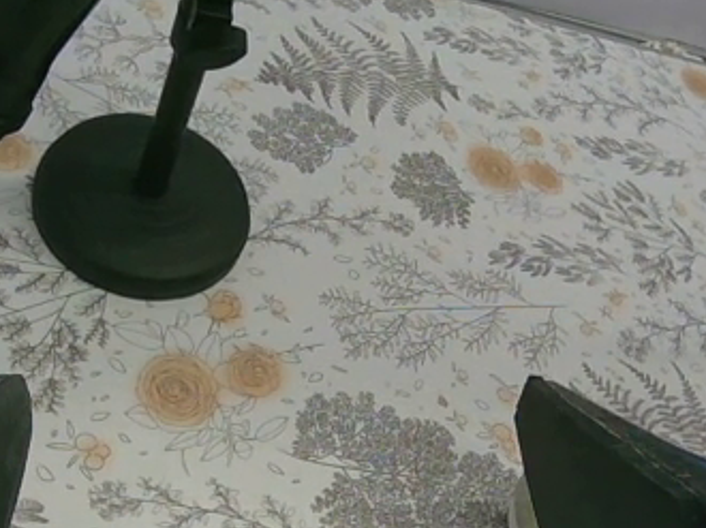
I need to know which of the spot at pixel <700, 257> and the spot at pixel <469, 417> is farther from the camera. Answer in a sentence.

Looking at the spot at pixel <700, 257> and the spot at pixel <469, 417>, the one further back is the spot at pixel <700, 257>.

Which is closest to the camera between the spot at pixel <289, 270> and the spot at pixel <561, 174>? Answer in a sentence.

Depth-wise, of the spot at pixel <289, 270> and the spot at pixel <561, 174>, the nearer is the spot at pixel <289, 270>.

Order the spot at pixel <559, 336> and the spot at pixel <381, 69> by distance to the camera: which is closest? Answer in a sentence.

Between the spot at pixel <559, 336> and the spot at pixel <381, 69>, the lens is nearest to the spot at pixel <559, 336>.

If I'm looking through this camera, how far away is the spot at pixel <221, 285>? Answer in mm. Answer in a sentence.

The depth at the spot at pixel <221, 285> is 437 mm.

How distant is the spot at pixel <221, 285> from the spot at pixel <381, 69>? Answer in mm. Answer in a sentence.

Taking depth into account, the spot at pixel <381, 69> and the spot at pixel <221, 285> are 233 mm apart.

